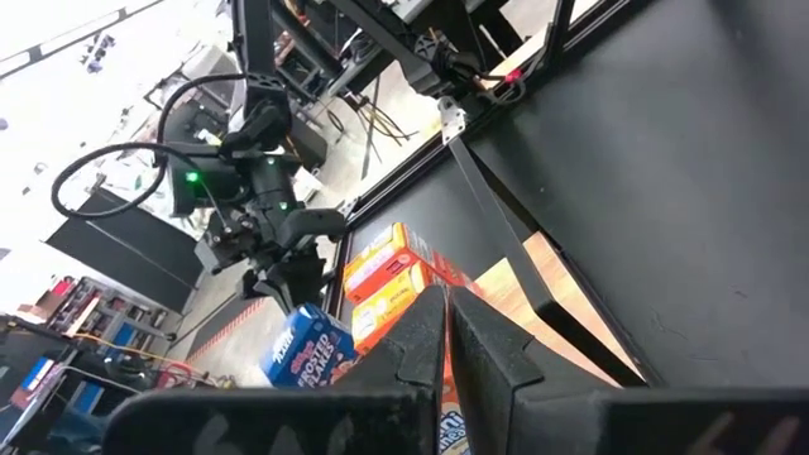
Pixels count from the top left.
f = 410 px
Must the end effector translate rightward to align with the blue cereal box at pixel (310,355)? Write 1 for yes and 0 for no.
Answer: 0
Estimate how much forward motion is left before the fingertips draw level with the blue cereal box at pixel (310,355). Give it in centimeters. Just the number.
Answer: 15.5
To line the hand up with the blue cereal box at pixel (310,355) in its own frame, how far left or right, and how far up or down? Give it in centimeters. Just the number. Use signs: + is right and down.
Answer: -8.3, 13.4
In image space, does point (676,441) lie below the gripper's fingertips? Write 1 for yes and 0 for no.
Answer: 1
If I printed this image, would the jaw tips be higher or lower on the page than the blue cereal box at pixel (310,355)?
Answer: higher
